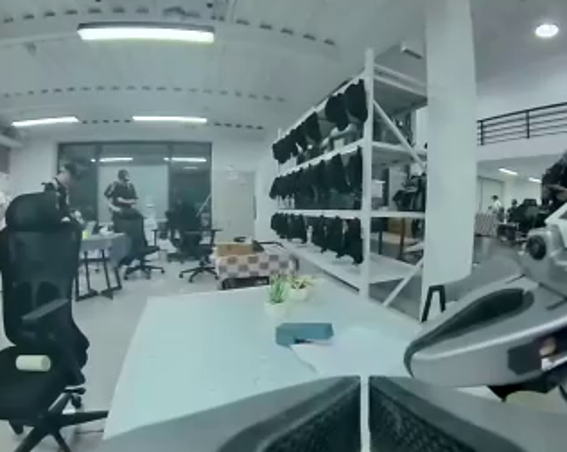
viewer distance to the spot at (359, 234) ... 1.53 m
est. distance the spot at (436, 185) to the spot at (442, 52) ... 0.90 m
the spot at (331, 6)/the spot at (379, 146) closer to camera ... the spot at (379, 146)
